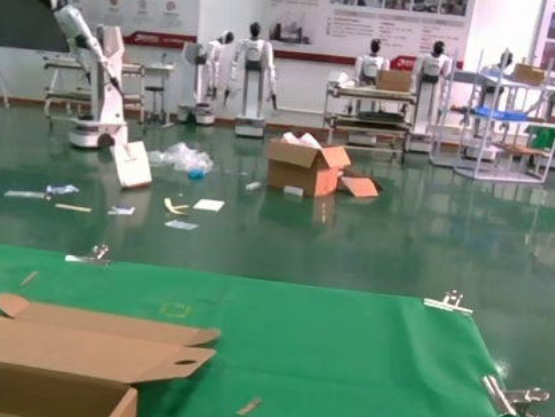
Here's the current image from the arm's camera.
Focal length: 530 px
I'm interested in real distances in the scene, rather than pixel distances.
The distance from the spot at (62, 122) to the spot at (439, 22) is 4.61 metres.
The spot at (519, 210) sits 4.55 metres from the camera.
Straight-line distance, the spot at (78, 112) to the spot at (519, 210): 4.99 metres.
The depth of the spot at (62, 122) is 6.33 metres.
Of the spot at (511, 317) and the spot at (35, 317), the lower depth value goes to the spot at (35, 317).
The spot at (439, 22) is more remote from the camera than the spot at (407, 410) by 5.75 metres.
